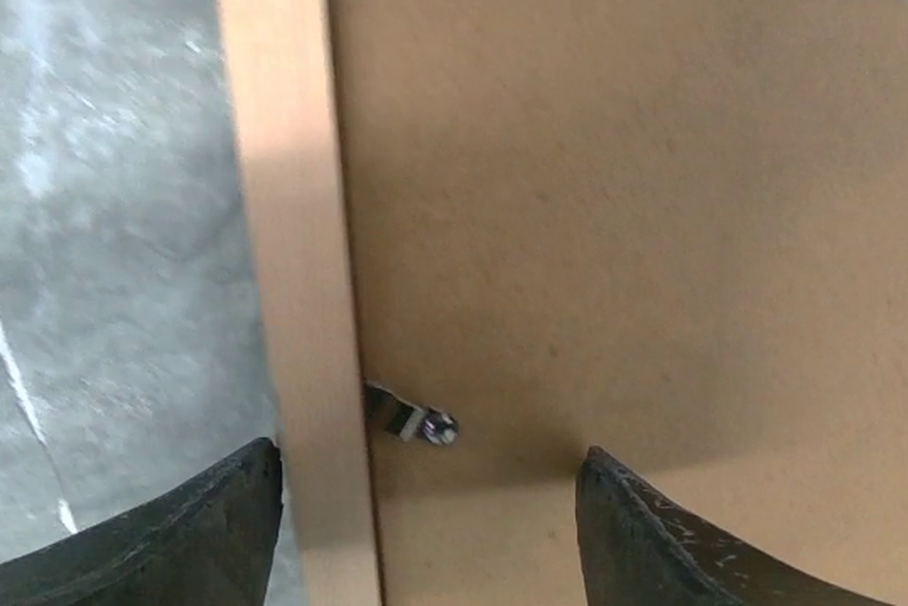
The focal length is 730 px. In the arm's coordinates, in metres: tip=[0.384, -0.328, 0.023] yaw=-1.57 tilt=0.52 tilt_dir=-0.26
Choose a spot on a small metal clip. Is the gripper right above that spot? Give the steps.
Small metal clip: pixel (409, 421)
Where the gripper would land: (427, 449)
Gap right in the picture ≈ -0.004 m
Gap up in the picture ≈ 0.007 m
Picture right, in the arm's axes = (cos(yaw), sin(yaw)) = (cos(-1.57), sin(-1.57)) = (0.001, -1.000)
Picture up, in the arm's axes = (-sin(yaw), cos(yaw)) = (1.000, 0.001)
Move = gap right · picture right + gap up · picture up = -0.004 · (0.001, -1.000) + 0.007 · (1.000, 0.001) = (0.007, 0.004) m
New position = tip + move = (0.384, -0.328) + (0.007, 0.004) = (0.391, -0.324) m
Distance to move = √(0.007² + 0.004²) = 0.008 m
Lined up (within 0.02 m)? 0.008 < 0.02, so yes
